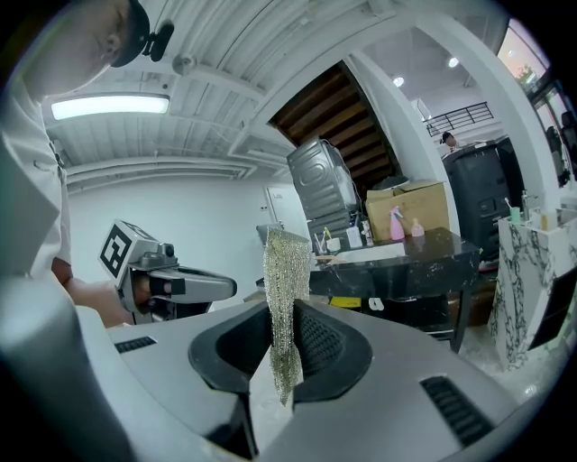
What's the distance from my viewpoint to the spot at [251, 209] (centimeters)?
277.3
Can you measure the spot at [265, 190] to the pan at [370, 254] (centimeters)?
281.8
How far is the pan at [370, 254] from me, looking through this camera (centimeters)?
80.4
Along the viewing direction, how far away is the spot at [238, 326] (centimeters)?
6.4
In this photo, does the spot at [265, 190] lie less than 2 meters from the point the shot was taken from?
No
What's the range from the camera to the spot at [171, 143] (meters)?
1.527
